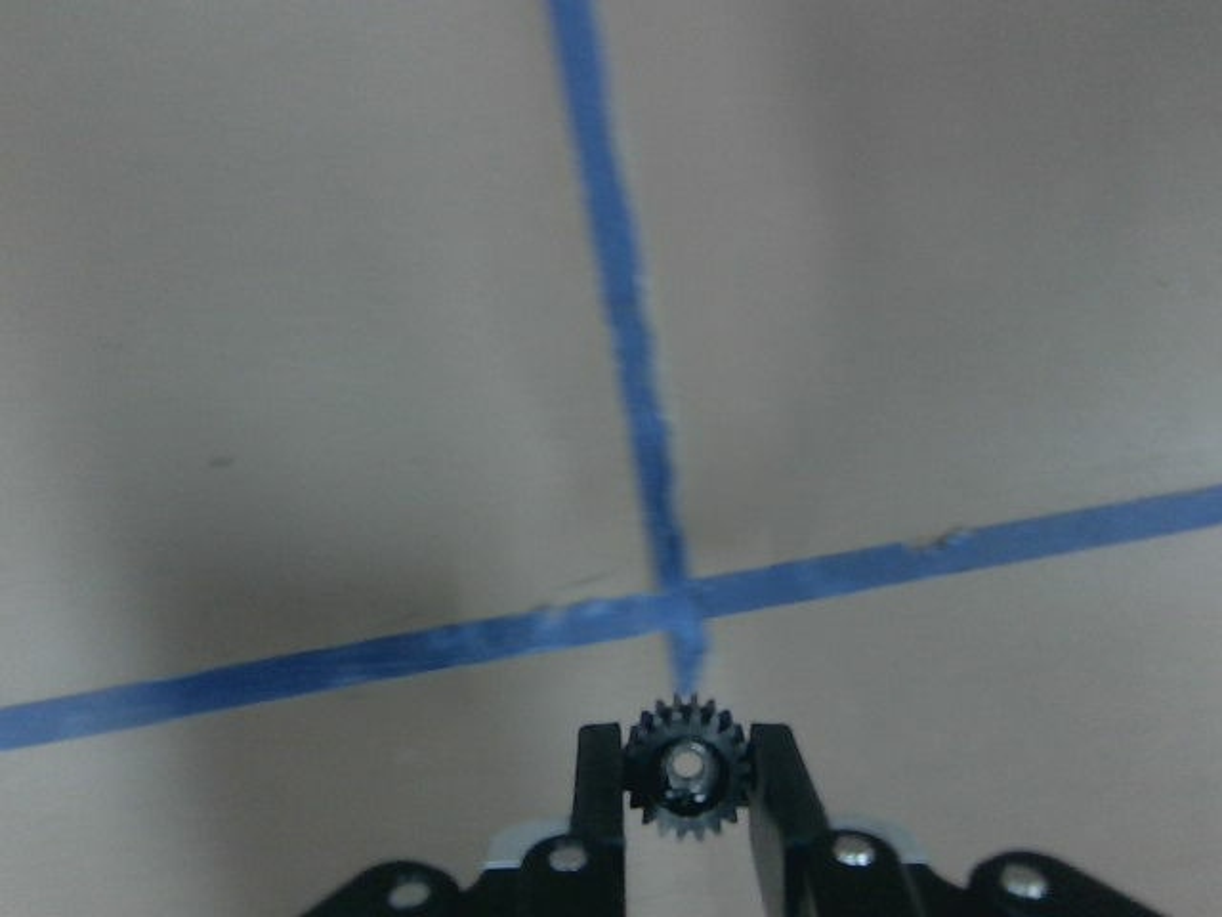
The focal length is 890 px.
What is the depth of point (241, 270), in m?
0.187
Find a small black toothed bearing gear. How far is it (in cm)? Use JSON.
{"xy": [684, 753], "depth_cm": 14.6}
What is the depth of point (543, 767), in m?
0.210
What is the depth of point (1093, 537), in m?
0.212
